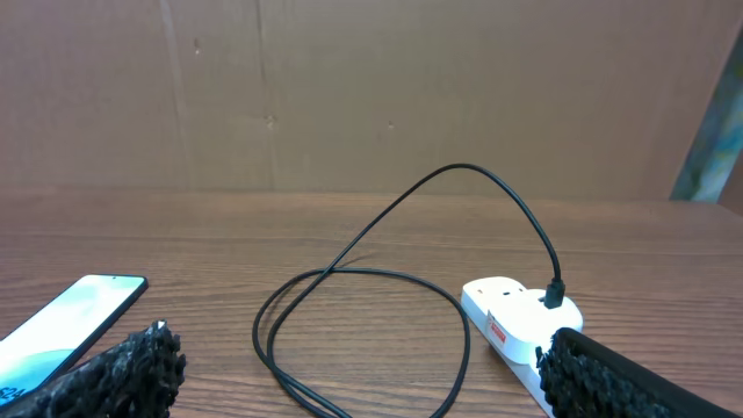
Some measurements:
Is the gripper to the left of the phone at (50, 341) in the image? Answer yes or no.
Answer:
No.
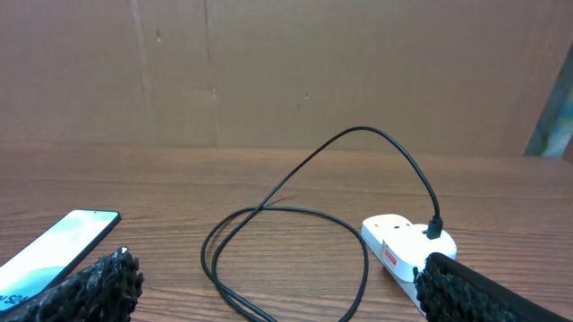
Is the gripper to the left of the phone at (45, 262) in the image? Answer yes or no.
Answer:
No.
